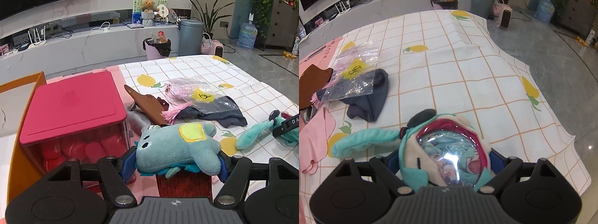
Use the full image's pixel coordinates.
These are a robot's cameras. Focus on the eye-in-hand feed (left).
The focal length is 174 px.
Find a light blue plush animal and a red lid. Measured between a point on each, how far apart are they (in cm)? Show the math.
Light blue plush animal: pixel (175, 145), depth ≈ 11.9 cm
Red lid: pixel (70, 101), depth ≈ 16.4 cm
Difference in the image plane ≈ 11.8 cm
Depth difference = 16.4 − 11.9 = 4.5 cm
Straight-line distance = √(difference in the image plane² + depth difference²) = √(11.8² + 4.5²) = 12.6 cm
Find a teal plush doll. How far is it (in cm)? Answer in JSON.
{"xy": [251, 136], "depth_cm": 27.2}
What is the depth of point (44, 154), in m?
0.140
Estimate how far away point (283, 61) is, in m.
2.152
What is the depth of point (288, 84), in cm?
151.8
